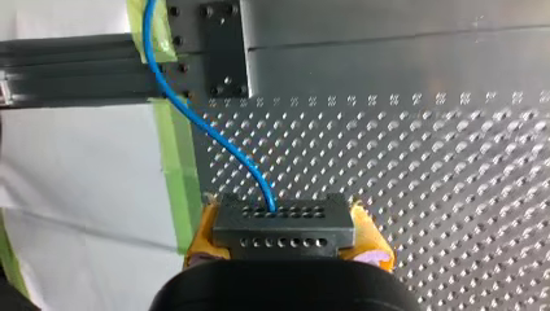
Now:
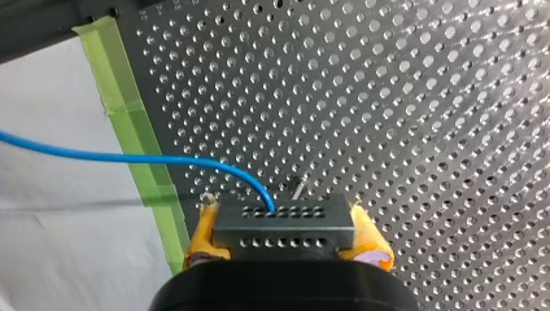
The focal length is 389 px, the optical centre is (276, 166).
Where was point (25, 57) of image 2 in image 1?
[101, 108]
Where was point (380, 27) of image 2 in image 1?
[419, 168]
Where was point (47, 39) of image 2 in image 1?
[123, 98]
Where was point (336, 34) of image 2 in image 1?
[378, 163]
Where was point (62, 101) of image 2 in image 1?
[126, 151]
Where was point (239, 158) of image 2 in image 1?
hidden
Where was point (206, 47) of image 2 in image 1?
[261, 142]
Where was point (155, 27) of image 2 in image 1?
[219, 115]
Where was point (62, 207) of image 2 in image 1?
[106, 234]
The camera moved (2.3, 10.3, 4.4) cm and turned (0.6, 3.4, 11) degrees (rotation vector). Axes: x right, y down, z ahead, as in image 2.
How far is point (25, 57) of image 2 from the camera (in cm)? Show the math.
In image 1: (101, 108)
Lens distortion: small
With the camera's turn undone = (101, 108) rotated by (-0.6, -3.4, -11) degrees = (65, 148)
Parallax in y = 148 - 57 = 91 px
Pixels from centre = 148 - 166 = -18 px
Depth = (focal length · move down - pixels from centre · move ahead) / parallax = (389 · 10.3 - (-18) · 4.4) / 91 = (4006.7 - (-79.2)) / 91 = 4085.9 / 91 = 44.9 cm
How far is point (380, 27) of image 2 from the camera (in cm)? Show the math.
In image 1: (419, 168)
Lens distortion: small
With the camera's turn undone = (419, 168) rotated by (-0.6, -3.4, -11) degrees = (392, 147)
Parallax in y = 147 - 27 = 120 px
Pixels from centre = 147 - 166 = -19 px
Depth = (focal length · move down - pixels from centre · move ahead) / parallax = (389 · 10.3 - (-19) · 4.4) / 120 = (4006.7 - (-83.6)) / 120 = 4090.3 / 120 = 34.1 cm
